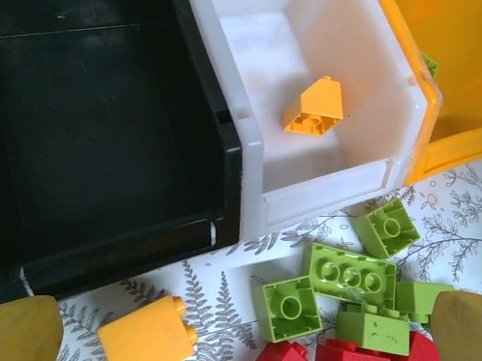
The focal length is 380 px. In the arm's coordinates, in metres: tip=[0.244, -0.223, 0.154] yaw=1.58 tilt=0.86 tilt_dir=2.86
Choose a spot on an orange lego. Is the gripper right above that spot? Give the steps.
Orange lego: pixel (147, 341)
Spot straight below the gripper: (179, 312)
Gap right in the picture ~ -0.015 m
Gap up in the picture ~ -0.014 m
Picture right, in the arm's axes = (cos(yaw), sin(yaw)) = (cos(1.58), sin(1.58)) = (-0.009, 1.000)
Picture up, in the arm's axes = (-sin(yaw), cos(yaw)) = (-1.000, -0.009)
Move = gap right * picture right + gap up * picture up = -0.015 * (-0.009, 1.000) + (-0.014) * (-1.000, -0.009) = (0.014, -0.015) m
New position = tip + move = (0.244, -0.223) + (0.014, -0.015) = (0.258, -0.238) m
Distance to move = sqrt(0.014**2 + (-0.015)**2) = 0.021 m
Lined up (within 0.02 m)? 0.021 >= 0.02, so no
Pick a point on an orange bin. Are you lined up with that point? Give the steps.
Orange bin: pixel (446, 8)
Spot straight below the gripper: (179, 312)
Gap right in the picture ~ 0.214 m
Gap up in the picture ~ 0.241 m
Picture right, in the arm's axes = (cos(yaw), sin(yaw)) = (cos(1.58), sin(1.58)) = (-0.009, 1.000)
Picture up, in the arm's axes = (-sin(yaw), cos(yaw)) = (-1.000, -0.009)
Move = gap right * picture right + gap up * picture up = 0.214 * (-0.009, 1.000) + 0.241 * (-1.000, -0.009) = (-0.243, 0.212) m
New position = tip + move = (0.244, -0.223) + (-0.243, 0.212) = (0.001, -0.011) m
Distance to move = sqrt((-0.243)**2 + 0.212**2) = 0.322 m
Lined up (within 0.02 m)? 0.322 >= 0.02, so no
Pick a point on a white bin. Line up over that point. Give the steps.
White bin: pixel (289, 15)
Spot straight below the gripper: (179, 312)
Gap right in the picture ~ 0.080 m
Gap up in the picture ~ 0.224 m
Picture right, in the arm's axes = (cos(yaw), sin(yaw)) = (cos(1.58), sin(1.58)) = (-0.009, 1.000)
Picture up, in the arm's axes = (-sin(yaw), cos(yaw)) = (-1.000, -0.009)
Move = gap right * picture right + gap up * picture up = 0.080 * (-0.009, 1.000) + 0.224 * (-1.000, -0.009) = (-0.225, 0.078) m
New position = tip + move = (0.244, -0.223) + (-0.225, 0.078) = (0.019, -0.145) m
Distance to move = sqrt((-0.225)**2 + 0.078**2) = 0.238 m
Already lined up (within 0.02 m)? 0.238 >= 0.02, so no
